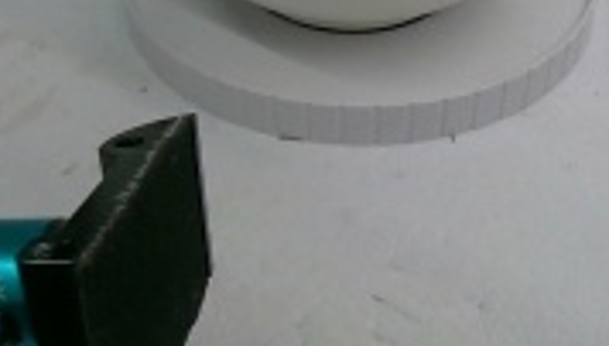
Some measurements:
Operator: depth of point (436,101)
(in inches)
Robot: about 8 inches
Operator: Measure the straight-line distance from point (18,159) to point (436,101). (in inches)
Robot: about 5 inches
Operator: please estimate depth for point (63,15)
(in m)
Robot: about 0.27 meters
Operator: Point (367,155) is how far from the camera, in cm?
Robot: about 22 centimeters
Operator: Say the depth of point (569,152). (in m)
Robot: about 0.22 meters
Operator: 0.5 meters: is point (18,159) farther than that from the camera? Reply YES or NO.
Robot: NO
